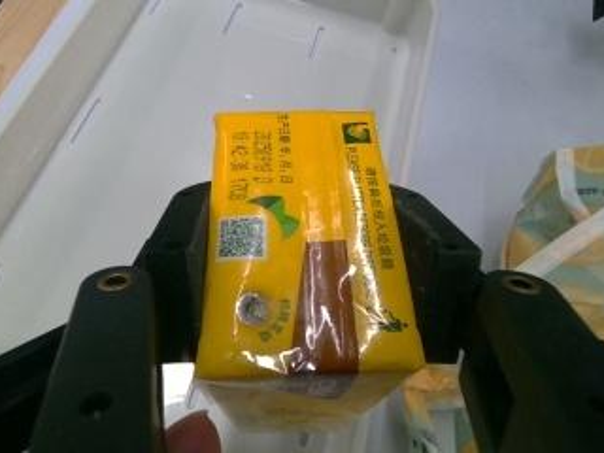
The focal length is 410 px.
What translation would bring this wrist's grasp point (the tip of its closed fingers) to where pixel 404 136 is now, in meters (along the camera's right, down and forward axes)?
(0.064, -0.048, 0.139)

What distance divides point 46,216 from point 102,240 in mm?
36

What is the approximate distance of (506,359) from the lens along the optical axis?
0.218 ft

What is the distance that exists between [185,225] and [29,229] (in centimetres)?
17.7

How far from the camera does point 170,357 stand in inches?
3.26

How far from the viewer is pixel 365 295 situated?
8.7cm

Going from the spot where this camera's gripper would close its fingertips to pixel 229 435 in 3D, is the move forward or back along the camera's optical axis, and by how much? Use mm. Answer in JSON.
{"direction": "forward", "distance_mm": 80}

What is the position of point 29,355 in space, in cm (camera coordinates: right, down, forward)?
(-4.6, 2.2, 6.6)

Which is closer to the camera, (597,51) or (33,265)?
(33,265)

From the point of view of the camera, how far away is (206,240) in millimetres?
90

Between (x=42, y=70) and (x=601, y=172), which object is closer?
(x=601, y=172)

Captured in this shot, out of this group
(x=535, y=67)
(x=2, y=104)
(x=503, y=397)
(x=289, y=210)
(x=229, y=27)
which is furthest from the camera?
(x=535, y=67)

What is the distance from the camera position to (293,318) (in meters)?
0.083

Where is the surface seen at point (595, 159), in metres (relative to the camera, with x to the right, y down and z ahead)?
(0.121, -0.028, 0.178)

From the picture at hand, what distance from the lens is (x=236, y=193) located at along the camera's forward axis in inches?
3.76

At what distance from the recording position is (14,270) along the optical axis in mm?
202

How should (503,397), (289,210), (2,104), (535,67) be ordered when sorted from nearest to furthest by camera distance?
(503,397), (289,210), (2,104), (535,67)

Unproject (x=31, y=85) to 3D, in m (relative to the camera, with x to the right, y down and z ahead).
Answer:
(-0.143, -0.075, 0.204)

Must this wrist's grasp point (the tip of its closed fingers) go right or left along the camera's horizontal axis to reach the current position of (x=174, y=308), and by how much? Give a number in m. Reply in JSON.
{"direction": "left", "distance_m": 0.021}

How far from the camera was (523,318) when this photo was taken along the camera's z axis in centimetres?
7.0

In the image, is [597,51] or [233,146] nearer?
[233,146]

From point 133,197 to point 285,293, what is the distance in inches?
6.81

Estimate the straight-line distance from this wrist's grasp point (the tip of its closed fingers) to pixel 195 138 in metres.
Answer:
0.162

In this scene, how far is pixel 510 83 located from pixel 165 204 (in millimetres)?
259

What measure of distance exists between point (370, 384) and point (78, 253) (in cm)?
18.4

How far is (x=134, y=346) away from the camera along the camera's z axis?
59 mm

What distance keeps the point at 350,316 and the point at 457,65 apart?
0.281 meters
